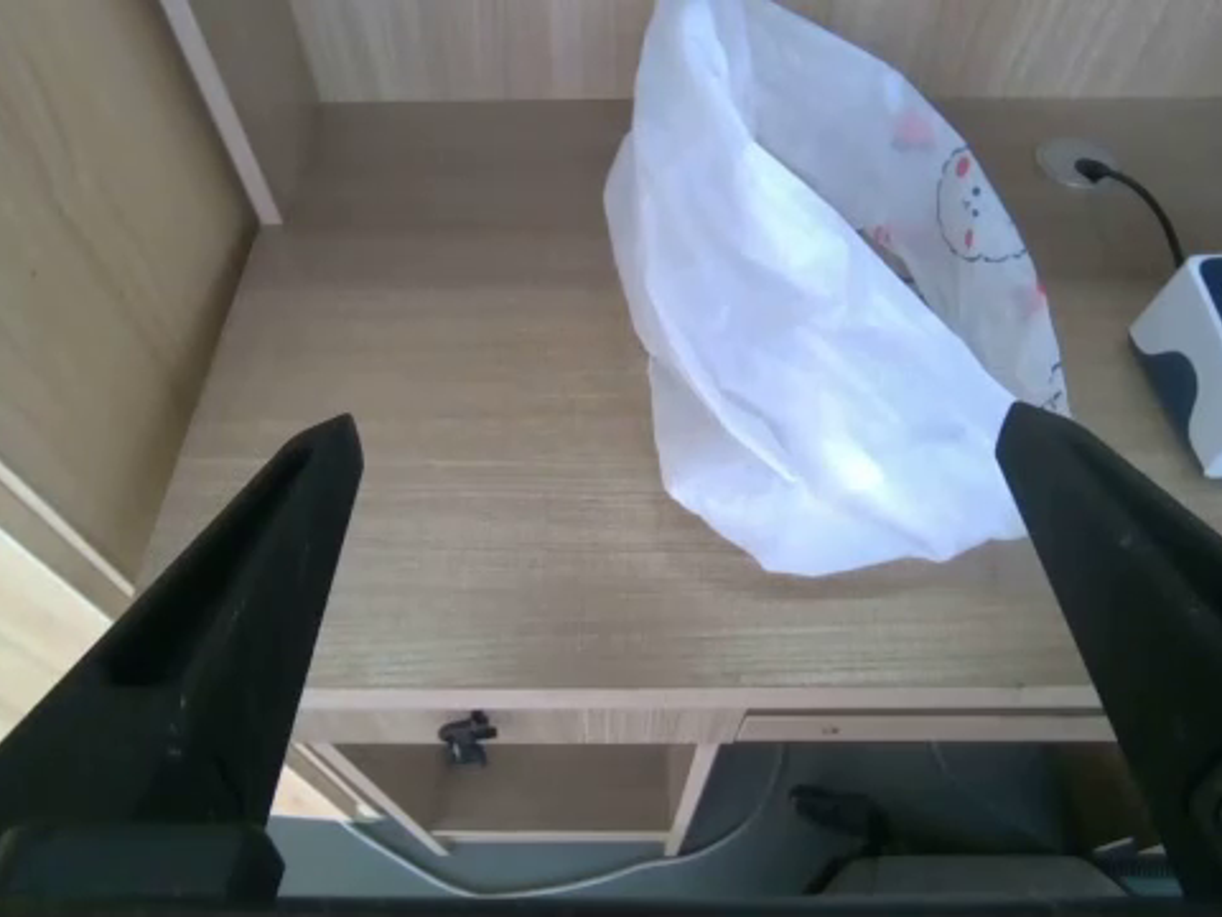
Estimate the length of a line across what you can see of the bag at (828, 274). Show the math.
True span ≈ 22.0 cm
Endpoints: (631, 317), (1020, 234)
Apparent span = √((1020 - 631)² + (317 - 234)²) = 398 px
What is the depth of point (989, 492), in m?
0.389
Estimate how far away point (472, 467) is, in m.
0.460
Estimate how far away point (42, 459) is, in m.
0.406
